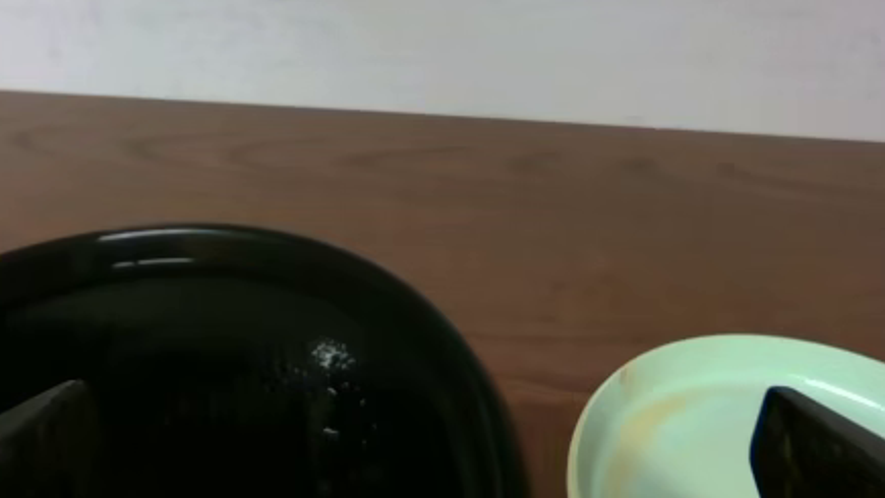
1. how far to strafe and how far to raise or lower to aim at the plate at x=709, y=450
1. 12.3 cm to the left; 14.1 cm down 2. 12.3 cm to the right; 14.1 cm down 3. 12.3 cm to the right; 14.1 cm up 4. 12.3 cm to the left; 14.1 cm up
2. 12.3 cm to the right; 14.1 cm down
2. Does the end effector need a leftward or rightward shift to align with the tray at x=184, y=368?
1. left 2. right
1. left
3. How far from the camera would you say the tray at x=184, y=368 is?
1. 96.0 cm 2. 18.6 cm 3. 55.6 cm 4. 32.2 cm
4. 32.2 cm
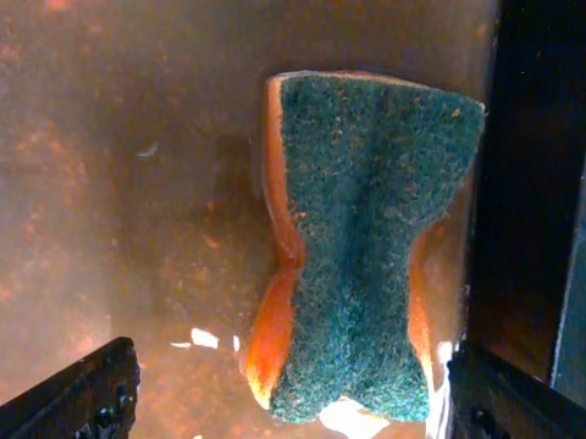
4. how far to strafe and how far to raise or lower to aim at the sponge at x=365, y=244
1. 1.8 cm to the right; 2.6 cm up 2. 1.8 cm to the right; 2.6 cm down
1. 1.8 cm to the right; 2.6 cm up
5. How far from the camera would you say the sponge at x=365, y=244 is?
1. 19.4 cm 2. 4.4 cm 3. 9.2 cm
3. 9.2 cm
